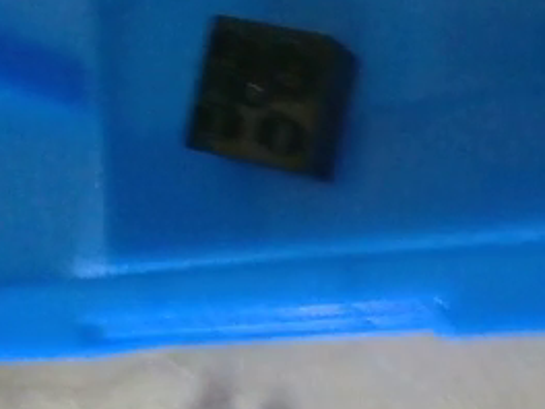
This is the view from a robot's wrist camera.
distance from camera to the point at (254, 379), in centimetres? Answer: 20.9 centimetres.
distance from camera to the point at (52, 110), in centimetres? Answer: 21.3 centimetres.
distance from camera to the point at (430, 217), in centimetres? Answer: 19.3 centimetres.
